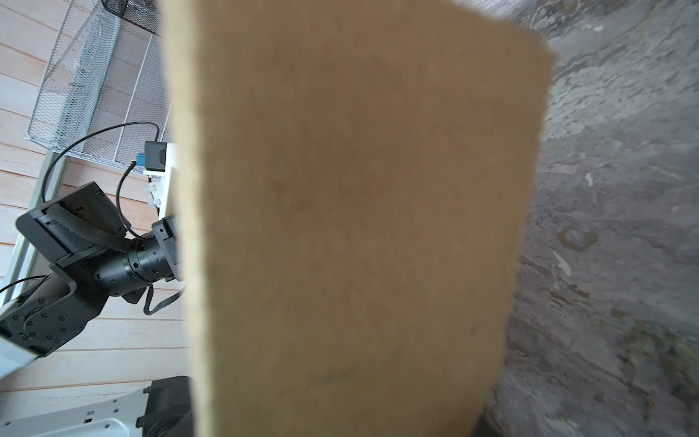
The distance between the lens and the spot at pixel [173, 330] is 26.7 inches.
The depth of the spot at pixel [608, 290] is 4.4 inches.
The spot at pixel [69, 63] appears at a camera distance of 21.2 inches.
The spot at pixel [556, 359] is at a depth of 4.7 inches.
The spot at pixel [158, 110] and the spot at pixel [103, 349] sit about 22.6 inches from each other.
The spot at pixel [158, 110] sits 24.8 inches from the camera.
